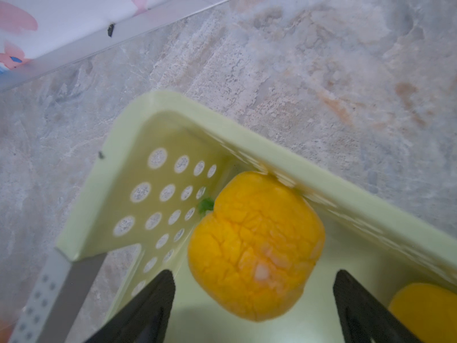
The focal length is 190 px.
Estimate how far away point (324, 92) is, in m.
0.139
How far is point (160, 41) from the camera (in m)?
0.176
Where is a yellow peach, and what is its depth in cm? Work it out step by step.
Pixel: (254, 237)
Edge pixels: (209, 214), (306, 282)
Span in pixels = sqrt((306 - 209)^2 + (282 - 214)^2) = 118 px
Real span ≈ 5.3 cm
Depth = focal length * real span / span in pixels = 190 * 5.3 / 118 = 8.5 cm
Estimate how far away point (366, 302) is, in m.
0.070
